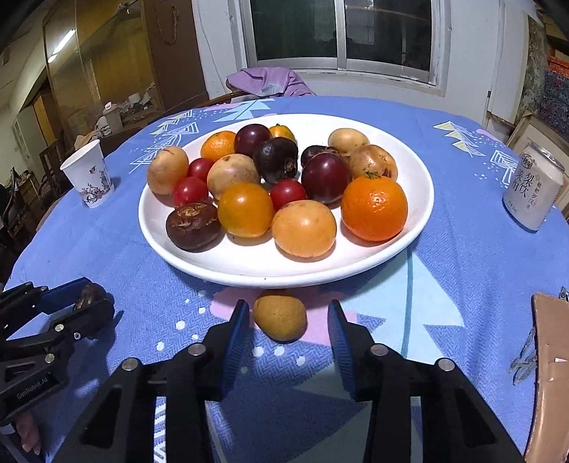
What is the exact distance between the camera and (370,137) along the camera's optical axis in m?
0.233

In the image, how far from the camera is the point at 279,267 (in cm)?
14.3

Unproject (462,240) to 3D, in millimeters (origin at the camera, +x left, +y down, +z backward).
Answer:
(-151, 5, -154)

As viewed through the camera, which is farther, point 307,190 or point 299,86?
point 299,86

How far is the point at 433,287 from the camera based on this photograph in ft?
0.426

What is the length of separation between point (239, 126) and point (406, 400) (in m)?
0.305

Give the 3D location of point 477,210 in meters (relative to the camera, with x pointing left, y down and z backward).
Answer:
(-0.200, -0.026, -0.179)

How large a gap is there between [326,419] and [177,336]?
10.0cm

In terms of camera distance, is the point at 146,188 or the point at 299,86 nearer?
the point at 146,188

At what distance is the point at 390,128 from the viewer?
0.318 meters

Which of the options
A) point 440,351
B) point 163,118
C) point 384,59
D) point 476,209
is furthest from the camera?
point 384,59

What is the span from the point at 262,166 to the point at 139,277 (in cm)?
13.4

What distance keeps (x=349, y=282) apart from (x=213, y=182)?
127 millimetres

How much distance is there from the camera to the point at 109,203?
0.253 metres

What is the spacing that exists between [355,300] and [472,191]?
207 millimetres

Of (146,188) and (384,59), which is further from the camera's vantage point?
(384,59)

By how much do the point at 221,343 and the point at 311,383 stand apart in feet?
0.181

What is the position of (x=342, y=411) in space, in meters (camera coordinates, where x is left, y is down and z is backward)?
(-0.029, 0.089, -0.087)

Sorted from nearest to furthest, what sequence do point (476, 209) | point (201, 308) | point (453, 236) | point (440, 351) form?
point (440, 351) < point (201, 308) < point (453, 236) < point (476, 209)

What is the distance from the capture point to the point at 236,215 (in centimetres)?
14.5

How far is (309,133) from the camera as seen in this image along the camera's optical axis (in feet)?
0.880

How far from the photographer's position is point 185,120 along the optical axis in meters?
0.459

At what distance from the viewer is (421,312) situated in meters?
0.120
